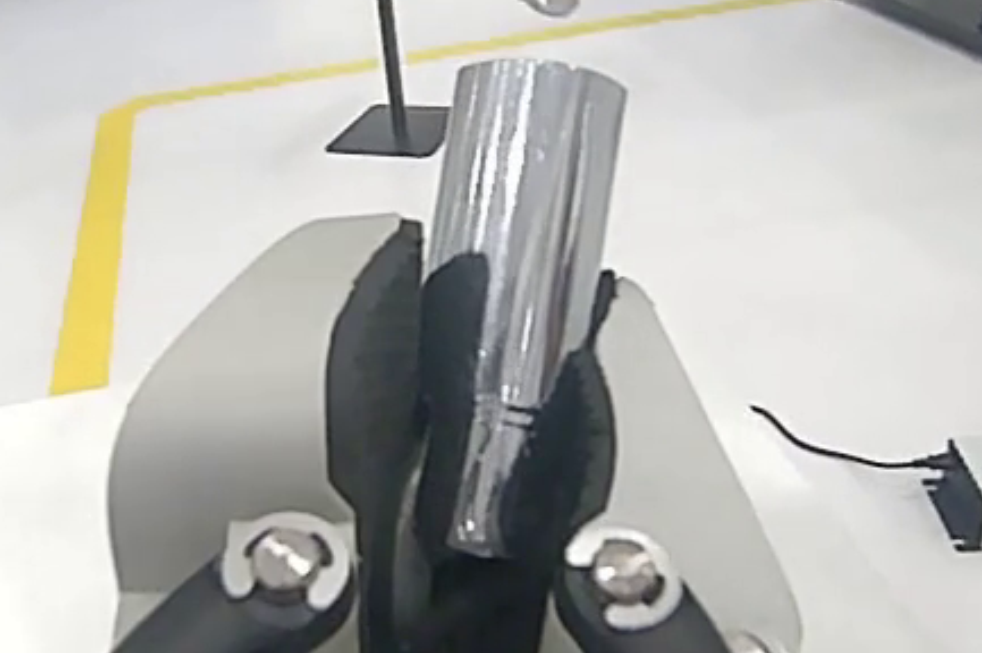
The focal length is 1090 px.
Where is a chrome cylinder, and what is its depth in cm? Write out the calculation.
Location: (520, 277)
Edge pixels: (477, 556), (539, 61)
Apparent size = sqrt((539 - 477)^2 + (556 - 61)^2) = 499 px
Physical size: about 5.0 cm
Depth = focal length * physical size / apparent size = 1090 * 5.0 / 499 = 10.9 cm
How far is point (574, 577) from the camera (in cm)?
9.0
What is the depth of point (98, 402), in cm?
64.1
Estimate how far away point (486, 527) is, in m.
0.105
